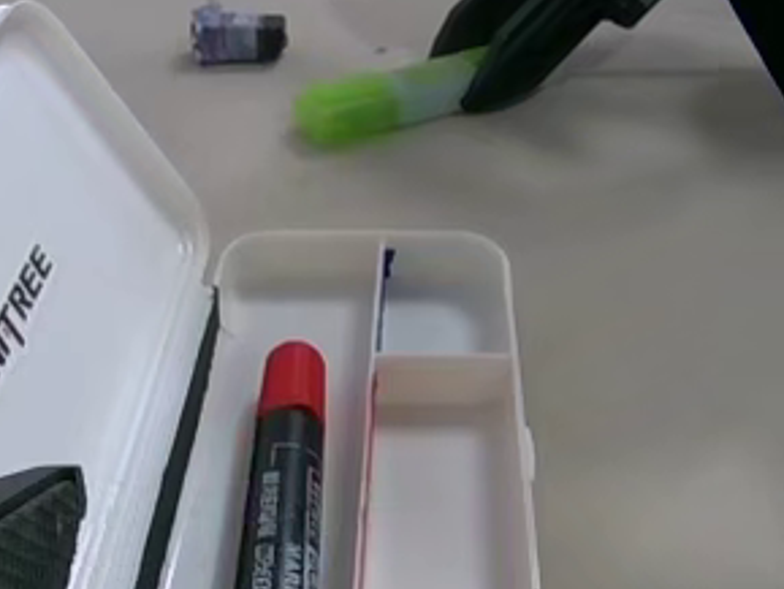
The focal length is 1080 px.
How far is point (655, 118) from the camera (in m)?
0.38
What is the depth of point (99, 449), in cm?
22.4
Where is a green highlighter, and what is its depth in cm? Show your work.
Location: (337, 112)
Endpoints: (296, 123), (470, 80)
Size in pixels = √((470 - 296)² + (123 - 80)²) = 179 px
True size ≈ 6.4 cm
Depth = focal length × true size / size in pixels = 1080 × 6.4 / 179 = 38.6 cm
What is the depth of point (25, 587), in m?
0.09
